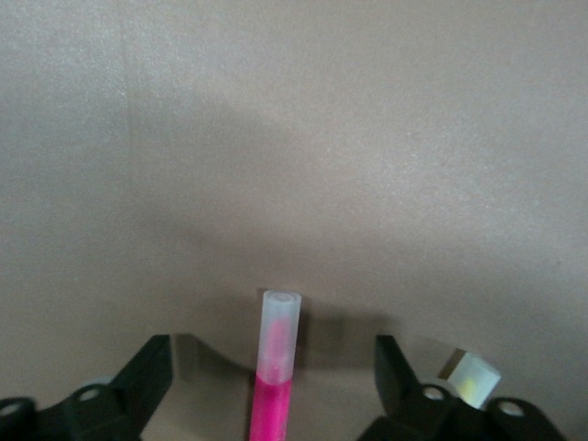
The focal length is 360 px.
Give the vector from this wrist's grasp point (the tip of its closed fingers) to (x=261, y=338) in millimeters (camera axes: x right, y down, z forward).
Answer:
(-4, -14, -14)

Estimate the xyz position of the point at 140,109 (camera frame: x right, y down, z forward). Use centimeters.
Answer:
(-6.2, -4.5, 13.9)

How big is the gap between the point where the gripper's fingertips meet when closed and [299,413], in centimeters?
2.7

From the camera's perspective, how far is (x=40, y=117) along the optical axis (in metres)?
0.140

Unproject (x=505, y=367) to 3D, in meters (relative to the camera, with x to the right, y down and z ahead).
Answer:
(0.093, 0.064, 0.157)

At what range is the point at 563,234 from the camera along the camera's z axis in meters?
0.147

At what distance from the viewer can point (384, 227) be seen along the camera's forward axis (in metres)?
0.147

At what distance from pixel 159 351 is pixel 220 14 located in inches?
5.15

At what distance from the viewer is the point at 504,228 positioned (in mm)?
147

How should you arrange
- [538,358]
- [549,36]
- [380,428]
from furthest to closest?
[538,358] > [549,36] > [380,428]

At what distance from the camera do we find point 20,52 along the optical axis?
136 mm

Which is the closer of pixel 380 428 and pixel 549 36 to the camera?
pixel 380 428

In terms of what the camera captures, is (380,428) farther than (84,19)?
No

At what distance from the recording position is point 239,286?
0.496 ft

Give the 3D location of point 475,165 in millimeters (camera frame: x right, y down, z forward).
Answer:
(72, -24, 142)

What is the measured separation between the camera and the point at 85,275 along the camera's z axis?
5.93 inches

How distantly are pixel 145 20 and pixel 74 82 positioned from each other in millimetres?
37

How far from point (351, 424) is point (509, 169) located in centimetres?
13.1

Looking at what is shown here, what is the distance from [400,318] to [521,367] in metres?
0.060

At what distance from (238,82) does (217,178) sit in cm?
3.8

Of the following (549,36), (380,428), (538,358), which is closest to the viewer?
(380,428)

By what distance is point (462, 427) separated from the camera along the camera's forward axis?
3.89 inches

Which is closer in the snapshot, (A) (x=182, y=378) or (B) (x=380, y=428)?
(B) (x=380, y=428)

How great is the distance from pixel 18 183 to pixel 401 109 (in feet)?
0.515

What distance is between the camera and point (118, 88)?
138mm

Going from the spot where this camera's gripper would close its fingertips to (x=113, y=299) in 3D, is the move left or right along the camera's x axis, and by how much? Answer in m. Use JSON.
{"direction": "left", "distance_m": 0.069}

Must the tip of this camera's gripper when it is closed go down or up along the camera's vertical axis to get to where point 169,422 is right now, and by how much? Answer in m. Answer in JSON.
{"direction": "down", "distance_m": 0.028}
